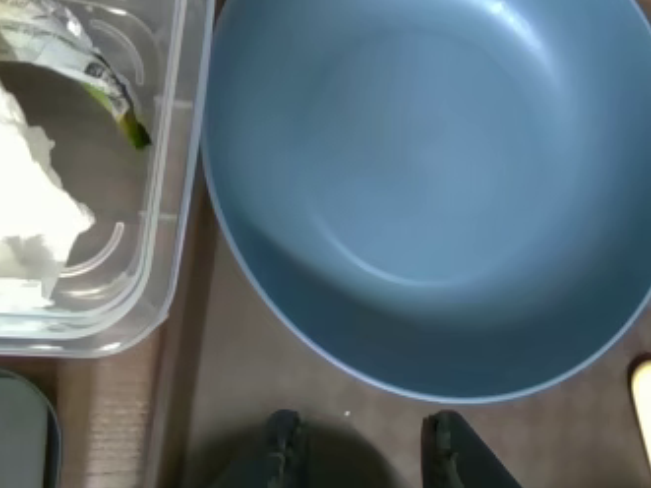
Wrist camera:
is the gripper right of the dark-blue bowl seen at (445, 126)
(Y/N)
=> N.
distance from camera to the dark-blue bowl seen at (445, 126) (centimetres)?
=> 29.2 cm.
